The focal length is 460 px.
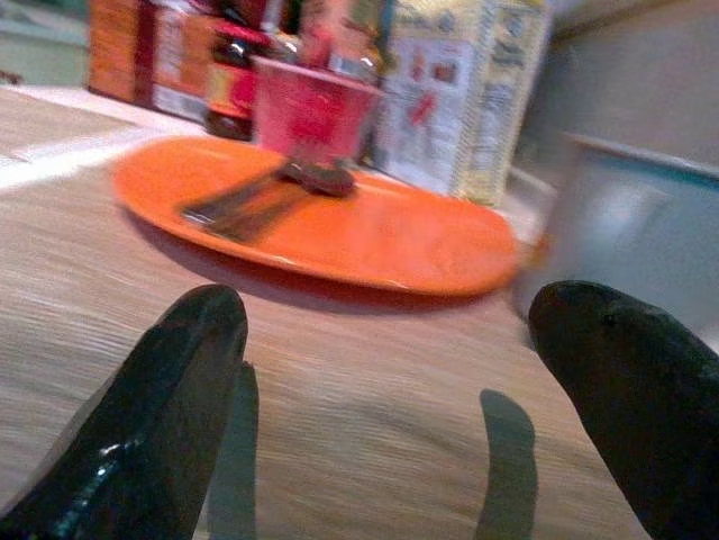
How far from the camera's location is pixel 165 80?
500mm

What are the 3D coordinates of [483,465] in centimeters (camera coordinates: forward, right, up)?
(12.3, 3.3, -5.5)

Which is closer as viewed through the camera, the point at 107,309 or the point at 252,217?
the point at 107,309

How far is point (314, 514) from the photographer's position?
0.433 ft

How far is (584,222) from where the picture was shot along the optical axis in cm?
16.3

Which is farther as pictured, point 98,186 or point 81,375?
point 98,186

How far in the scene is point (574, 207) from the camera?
0.167m

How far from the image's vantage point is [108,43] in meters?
0.499

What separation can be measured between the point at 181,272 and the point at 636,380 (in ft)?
0.436

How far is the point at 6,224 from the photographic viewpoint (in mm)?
156

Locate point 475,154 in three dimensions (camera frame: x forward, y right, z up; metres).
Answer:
(0.422, 0.106, 0.101)

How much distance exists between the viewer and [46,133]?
0.292 meters

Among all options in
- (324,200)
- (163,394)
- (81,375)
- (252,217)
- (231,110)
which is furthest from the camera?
(231,110)

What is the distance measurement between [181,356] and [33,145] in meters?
0.260

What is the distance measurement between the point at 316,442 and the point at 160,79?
1.647ft

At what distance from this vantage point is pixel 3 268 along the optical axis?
0.430 ft

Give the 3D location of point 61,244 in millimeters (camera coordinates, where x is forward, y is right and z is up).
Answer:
(152, -101, 6)

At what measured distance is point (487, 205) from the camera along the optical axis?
17.85 inches

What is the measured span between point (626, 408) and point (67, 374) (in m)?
0.126

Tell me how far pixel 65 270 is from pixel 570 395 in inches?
5.60

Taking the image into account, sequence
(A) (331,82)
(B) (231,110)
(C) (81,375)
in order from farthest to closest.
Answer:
1. (B) (231,110)
2. (A) (331,82)
3. (C) (81,375)

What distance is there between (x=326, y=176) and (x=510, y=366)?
20.0 cm

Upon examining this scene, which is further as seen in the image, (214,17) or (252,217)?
(214,17)
